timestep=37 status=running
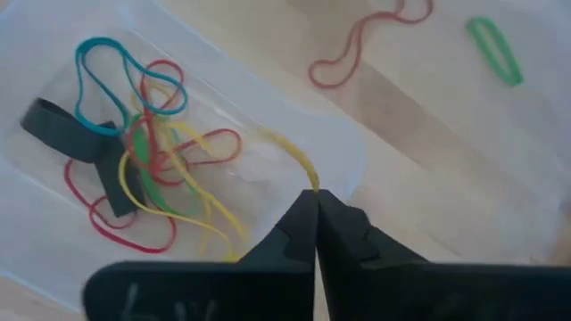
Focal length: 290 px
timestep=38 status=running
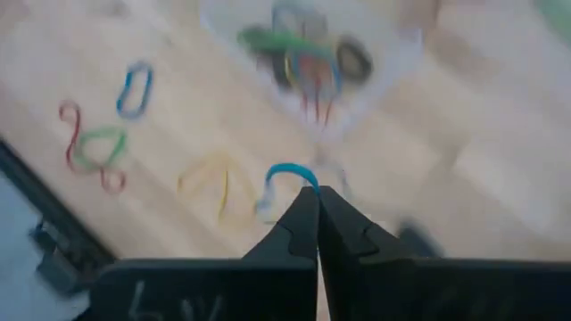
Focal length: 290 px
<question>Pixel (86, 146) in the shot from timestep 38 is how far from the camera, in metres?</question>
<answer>0.354 metres</answer>
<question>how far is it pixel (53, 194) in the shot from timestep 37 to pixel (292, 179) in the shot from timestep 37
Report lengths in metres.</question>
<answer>0.162 metres</answer>
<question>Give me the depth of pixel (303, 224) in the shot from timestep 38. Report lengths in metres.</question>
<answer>0.077 metres</answer>
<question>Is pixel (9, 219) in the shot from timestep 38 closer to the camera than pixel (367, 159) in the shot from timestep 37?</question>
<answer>No</answer>
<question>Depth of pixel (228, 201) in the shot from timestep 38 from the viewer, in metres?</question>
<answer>0.333 metres</answer>
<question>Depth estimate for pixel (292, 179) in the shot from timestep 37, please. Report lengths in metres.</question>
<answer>0.226 metres</answer>
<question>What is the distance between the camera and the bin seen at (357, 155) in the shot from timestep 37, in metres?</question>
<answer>0.241 metres</answer>
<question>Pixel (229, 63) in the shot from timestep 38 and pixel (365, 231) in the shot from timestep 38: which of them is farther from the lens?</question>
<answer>Pixel (229, 63) in the shot from timestep 38</answer>
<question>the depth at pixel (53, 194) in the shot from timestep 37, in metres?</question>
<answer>0.186 metres</answer>
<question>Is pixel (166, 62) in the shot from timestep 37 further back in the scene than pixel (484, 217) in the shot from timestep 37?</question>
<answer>No</answer>
